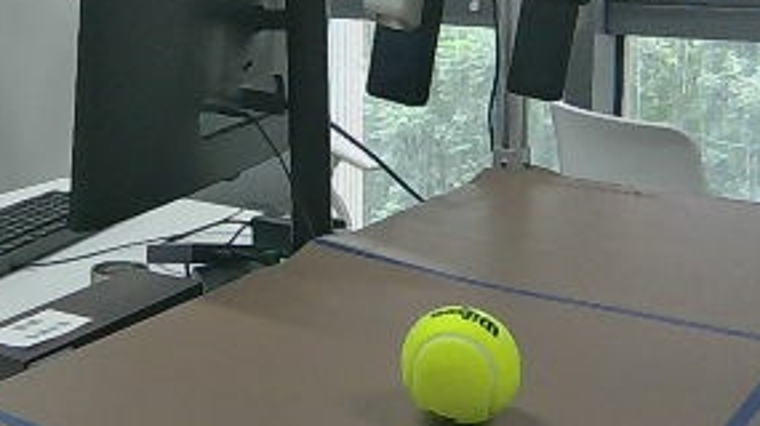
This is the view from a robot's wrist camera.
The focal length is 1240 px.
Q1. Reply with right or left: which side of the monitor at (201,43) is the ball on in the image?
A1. right

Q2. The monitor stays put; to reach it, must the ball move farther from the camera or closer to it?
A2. farther

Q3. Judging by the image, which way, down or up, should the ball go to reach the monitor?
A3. up

